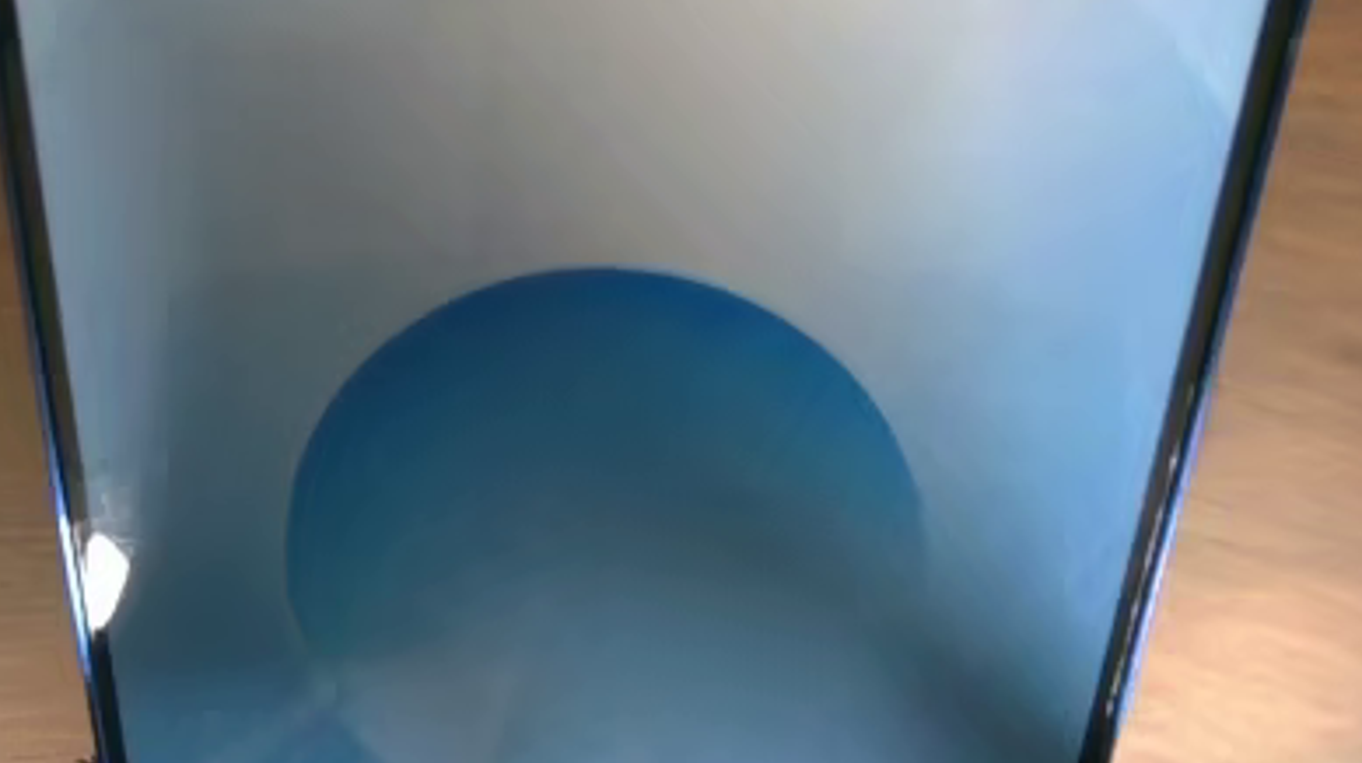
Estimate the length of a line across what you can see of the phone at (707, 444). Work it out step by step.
Real size: about 7.6 cm
Opposite edges: (50, 444), (1188, 444)
Size in pixels = 1188 - 50 = 1138 px
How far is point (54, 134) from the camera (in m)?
0.07
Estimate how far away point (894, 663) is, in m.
0.08
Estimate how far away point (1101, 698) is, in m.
0.08
